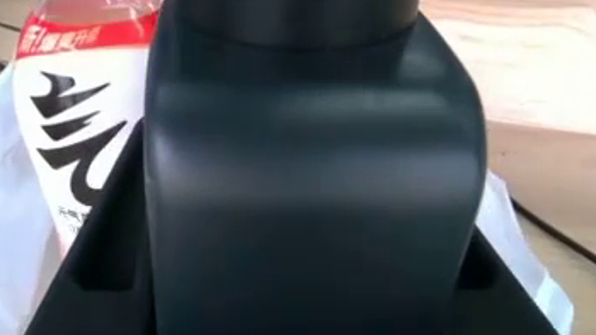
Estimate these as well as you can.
<question>Which of the two, the point at [348, 264] or the point at [499, 126], is further from the camera?</question>
<answer>The point at [499, 126]</answer>
<question>Which of the two, the point at [584, 211] or the point at [527, 327], is further from the camera?</question>
<answer>The point at [584, 211]</answer>
<question>Estimate the real-world distance between the point at [584, 211] and the point at [499, 126]. In centimeters, please.</question>
<answer>11.4 centimeters</answer>
<question>What is the direct line distance between the point at [482, 313] and the point at [527, 327], in centimeters?</question>
<answer>0.6 centimeters</answer>
<question>What's the range from the camera to the point at [482, 313], in centimeters?</question>
<answer>8.3 centimeters</answer>
<question>Checking: how far is the point at [205, 306] from my camera right now, in centimeters?</question>
<answer>6.6 centimeters</answer>
